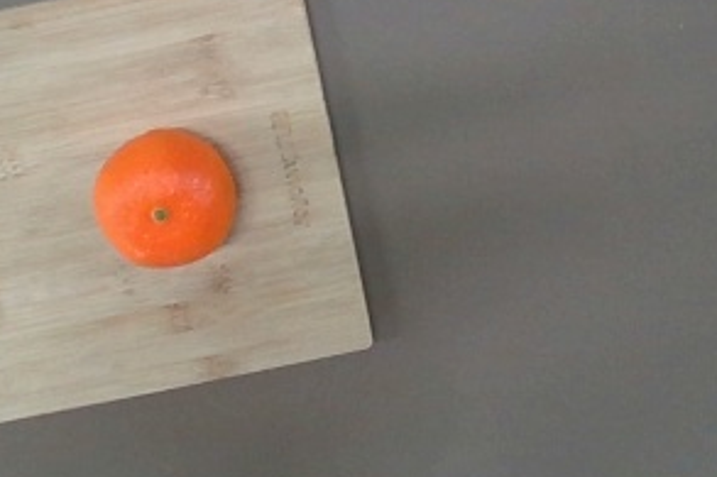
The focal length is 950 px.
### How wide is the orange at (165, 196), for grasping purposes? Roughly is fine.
Approximately 74 mm.

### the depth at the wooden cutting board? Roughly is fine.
Approximately 522 mm.

